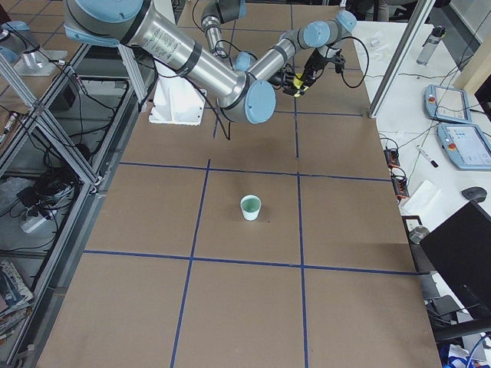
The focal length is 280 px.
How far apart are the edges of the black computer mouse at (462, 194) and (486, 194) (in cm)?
9.6
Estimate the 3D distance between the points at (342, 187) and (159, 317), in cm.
85.3
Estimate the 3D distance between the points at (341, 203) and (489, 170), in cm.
82.6
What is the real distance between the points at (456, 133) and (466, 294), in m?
0.974
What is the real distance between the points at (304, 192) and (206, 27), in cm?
95.2
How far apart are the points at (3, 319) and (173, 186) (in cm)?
121.6
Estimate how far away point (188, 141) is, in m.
1.350
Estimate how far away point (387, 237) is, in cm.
107.1
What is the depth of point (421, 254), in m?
1.059
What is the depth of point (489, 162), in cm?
137.3
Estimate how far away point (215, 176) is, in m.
1.231
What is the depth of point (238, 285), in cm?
97.1
